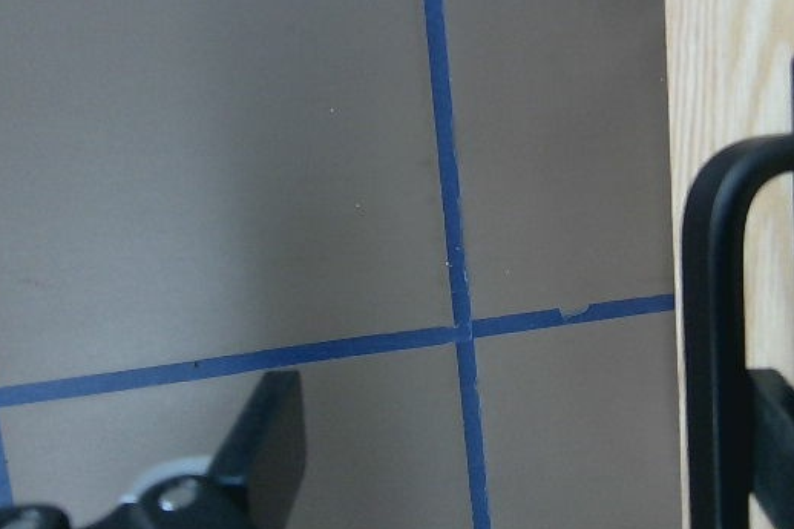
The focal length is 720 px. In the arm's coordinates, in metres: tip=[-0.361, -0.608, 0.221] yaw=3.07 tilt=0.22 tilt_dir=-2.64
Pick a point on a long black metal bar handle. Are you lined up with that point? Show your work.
Long black metal bar handle: pixel (715, 387)
Where the gripper would land: (422, 257)
Offset right in the picture ≈ 0.031 m
Offset up in the picture ≈ 0.008 m (measured in the arm's xy plane; from this camera angle, the point appears below the landing spot)
Picture right, in the arm's axes = (cos(yaw), sin(yaw)) = (cos(3.07), sin(3.07)) = (-0.997, 0.072)
Picture up, in the arm's axes = (-sin(yaw), cos(yaw)) = (-0.072, -0.997)
Move = offset right · picture right + offset up · picture up = 0.031 · (-0.997, 0.072) + 0.008 · (-0.072, -0.997) = (-0.031, -0.006) m
Target = tip + move = (-0.361, -0.608) + (-0.031, -0.006) = (-0.392, -0.614) m
Distance to move = √((-0.031)² + (-0.006)²) = 0.032 m
Lined up (within 0.02 m)? 0.032 ≥ 0.02, so no
